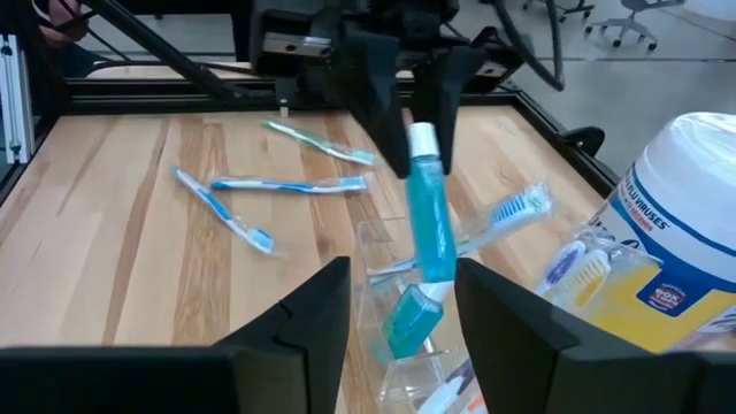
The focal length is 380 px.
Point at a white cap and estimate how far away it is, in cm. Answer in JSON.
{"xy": [422, 136], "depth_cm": 21.1}
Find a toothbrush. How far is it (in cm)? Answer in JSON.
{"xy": [257, 236], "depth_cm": 38.4}
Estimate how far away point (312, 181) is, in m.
0.474
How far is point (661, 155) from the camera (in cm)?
21.9
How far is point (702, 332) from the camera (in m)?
0.235
